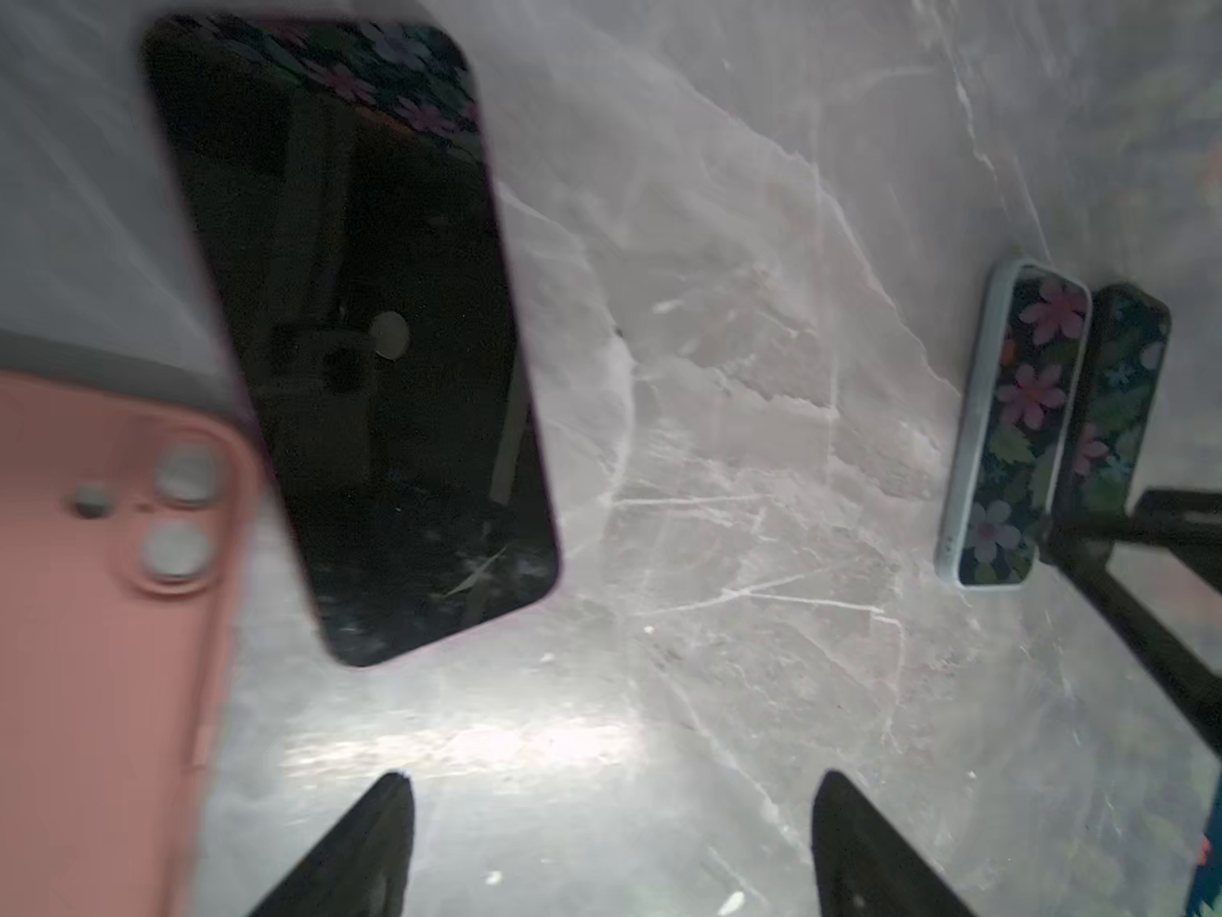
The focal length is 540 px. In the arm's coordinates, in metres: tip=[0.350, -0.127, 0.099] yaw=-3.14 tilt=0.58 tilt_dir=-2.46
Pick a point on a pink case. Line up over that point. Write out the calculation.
Pink case: at (21, 632)
Going straight down, the gripper lands at: (483, 635)
Gap right in the picture ≈ -0.104 m
Gap up in the picture ≈ 0.018 m
Picture right, in the arm's axes = (cos(yaw), sin(yaw)) = (cos(-3.14), sin(-3.14)) = (-1.000, -0.002)
Picture up, in the arm's axes = (-sin(yaw), cos(yaw)) = (0.002, -1.000)
Move = gap right × picture right + gap up × picture up = -0.104 × (-1.000, -0.002) + 0.018 × (0.002, -1.000) = (0.104, -0.018) m
Target = tip + move = (0.350, -0.127) + (0.104, -0.018) = (0.454, -0.145) m
Distance to move = √(0.104² + (-0.018)²) = 0.106 m
Already lined up (within 0.02 m)? 0.106 ≥ 0.02, so no
